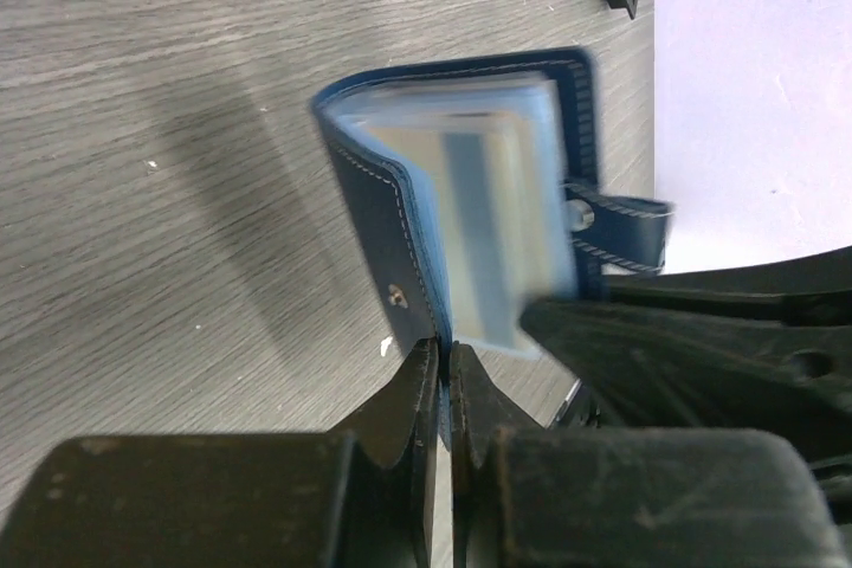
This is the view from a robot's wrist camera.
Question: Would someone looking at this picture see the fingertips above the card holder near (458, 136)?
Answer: no

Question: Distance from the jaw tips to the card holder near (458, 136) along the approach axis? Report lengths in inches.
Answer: about 1.4 inches

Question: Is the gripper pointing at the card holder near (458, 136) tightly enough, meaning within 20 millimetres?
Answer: no

